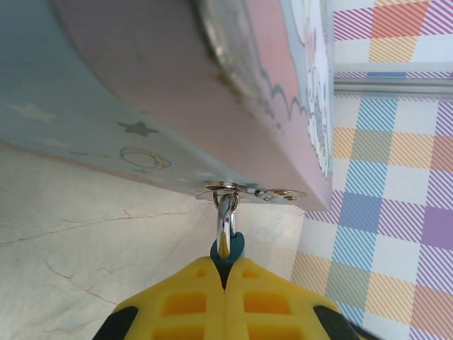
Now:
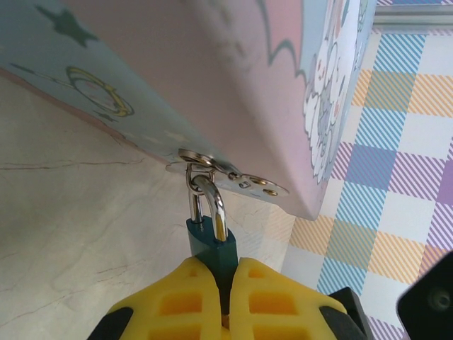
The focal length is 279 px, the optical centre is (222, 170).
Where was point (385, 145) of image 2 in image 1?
[371, 193]
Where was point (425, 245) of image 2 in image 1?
[415, 284]
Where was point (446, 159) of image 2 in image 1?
[425, 205]
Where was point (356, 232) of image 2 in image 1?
[351, 273]
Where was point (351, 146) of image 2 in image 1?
[342, 193]
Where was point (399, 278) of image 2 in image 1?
[395, 317]
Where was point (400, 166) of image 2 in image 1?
[386, 211]
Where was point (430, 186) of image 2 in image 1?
[414, 229]
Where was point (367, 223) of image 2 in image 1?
[360, 264]
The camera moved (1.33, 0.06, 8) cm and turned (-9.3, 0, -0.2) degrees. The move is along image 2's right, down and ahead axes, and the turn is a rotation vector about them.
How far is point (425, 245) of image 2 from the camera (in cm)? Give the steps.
Same point in image 1: (415, 284)
Lens distortion: small
Corrected for the turn = (415, 284) rotated by (9.3, 0, 0.2) degrees = (405, 235)
Shift in x = 405 - 425 = -20 px
Pixels from centre = 405 - 222 = 183 px
Depth = (focal length * move right - pixels from centre * move ahead) / shift = (279 * 1.33 - 183 * 8) / (-20) = (371.07 - 1464) / (-20) = -1092.93 / (-20) = 54.6 cm
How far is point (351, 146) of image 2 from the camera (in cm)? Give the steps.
Same point in image 1: (342, 193)
Lens distortion: small
Corrected for the turn = (342, 193) rotated by (9.3, 0, 0.2) degrees = (342, 148)
Shift in x = 342 - 351 = -9 px, too small to triangulate
Depth by eye ≈ 63.3 cm
